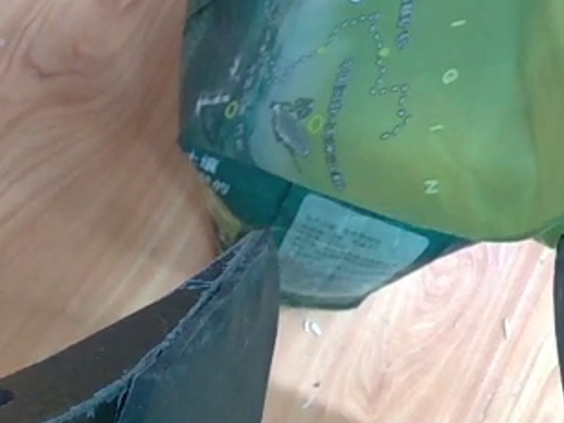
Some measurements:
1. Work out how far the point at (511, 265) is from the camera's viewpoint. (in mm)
391
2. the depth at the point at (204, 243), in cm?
36.1
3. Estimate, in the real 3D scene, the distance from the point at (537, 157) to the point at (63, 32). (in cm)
26.2
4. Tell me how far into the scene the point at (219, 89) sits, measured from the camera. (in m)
0.257
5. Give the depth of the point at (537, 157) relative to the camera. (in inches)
5.7
